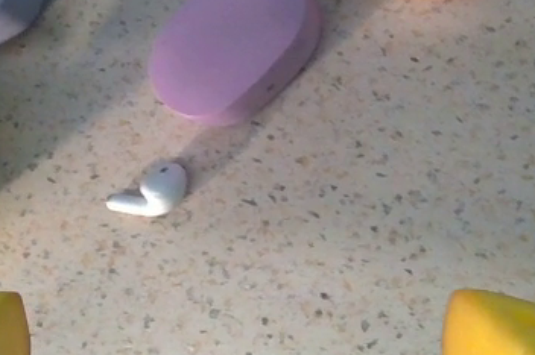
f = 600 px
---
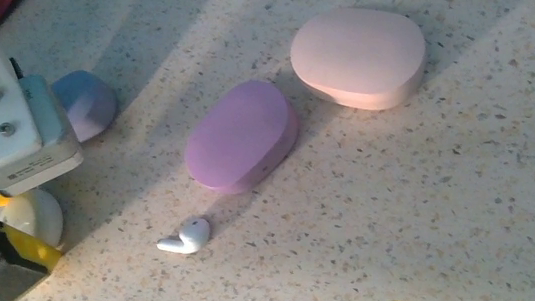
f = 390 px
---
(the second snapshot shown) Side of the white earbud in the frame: left.
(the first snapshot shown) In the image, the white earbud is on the left.
